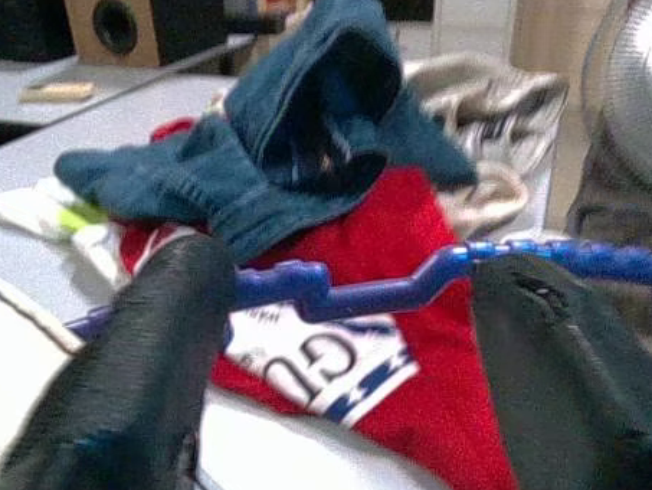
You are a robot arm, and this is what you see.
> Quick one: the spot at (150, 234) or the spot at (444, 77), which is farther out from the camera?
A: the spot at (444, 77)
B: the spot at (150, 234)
A
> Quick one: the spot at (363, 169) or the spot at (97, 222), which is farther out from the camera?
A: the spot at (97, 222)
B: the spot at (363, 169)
A
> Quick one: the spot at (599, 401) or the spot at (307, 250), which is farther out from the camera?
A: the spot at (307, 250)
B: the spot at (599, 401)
A
